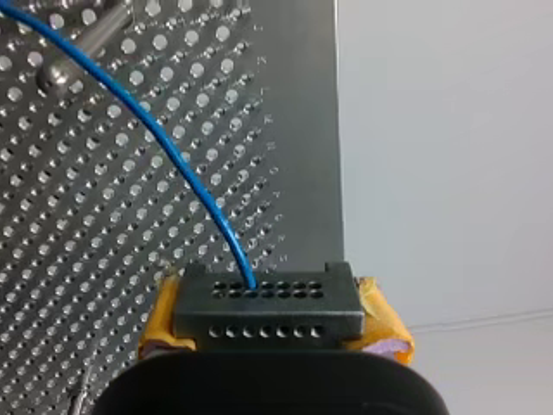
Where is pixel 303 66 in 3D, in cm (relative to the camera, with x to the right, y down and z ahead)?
(1.8, -9.4, 35.1)

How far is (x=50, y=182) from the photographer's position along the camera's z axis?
37.2 centimetres

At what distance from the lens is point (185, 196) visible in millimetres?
388

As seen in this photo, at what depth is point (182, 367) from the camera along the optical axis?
0.081 metres

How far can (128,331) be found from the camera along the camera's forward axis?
1.461 ft

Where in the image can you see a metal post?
[83,47]

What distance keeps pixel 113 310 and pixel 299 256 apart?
0.538 feet

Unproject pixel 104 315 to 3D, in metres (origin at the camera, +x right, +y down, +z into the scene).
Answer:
(-0.146, 0.092, 0.436)

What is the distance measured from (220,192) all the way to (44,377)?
247mm

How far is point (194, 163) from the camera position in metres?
0.376

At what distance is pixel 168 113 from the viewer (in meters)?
0.356

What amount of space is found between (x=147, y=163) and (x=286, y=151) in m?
0.100

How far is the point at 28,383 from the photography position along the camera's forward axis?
467 millimetres

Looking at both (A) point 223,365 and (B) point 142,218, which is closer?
(A) point 223,365

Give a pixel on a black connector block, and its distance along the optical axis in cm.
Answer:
(270, 303), 11.4 cm

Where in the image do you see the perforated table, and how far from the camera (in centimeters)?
(18, 260), 40.0 centimeters

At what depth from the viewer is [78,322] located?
0.436 metres

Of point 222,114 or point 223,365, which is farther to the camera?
point 222,114

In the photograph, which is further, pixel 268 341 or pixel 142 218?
pixel 142 218

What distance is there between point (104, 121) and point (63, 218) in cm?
8.7

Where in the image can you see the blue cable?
[184, 170]
